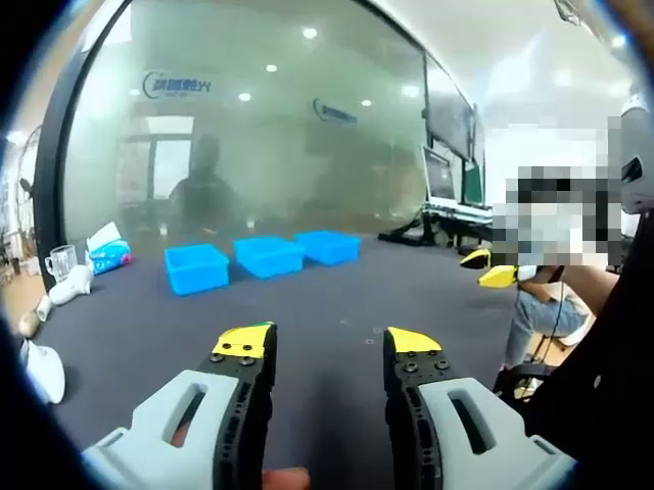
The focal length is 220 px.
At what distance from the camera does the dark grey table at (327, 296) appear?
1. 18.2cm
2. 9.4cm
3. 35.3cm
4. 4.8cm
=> 3.
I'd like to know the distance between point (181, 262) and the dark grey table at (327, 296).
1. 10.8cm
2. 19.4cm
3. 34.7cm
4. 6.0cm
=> 3.
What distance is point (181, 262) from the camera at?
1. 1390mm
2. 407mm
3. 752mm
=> 2.
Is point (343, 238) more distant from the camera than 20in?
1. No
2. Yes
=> 2.
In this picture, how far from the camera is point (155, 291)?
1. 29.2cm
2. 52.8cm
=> 1.
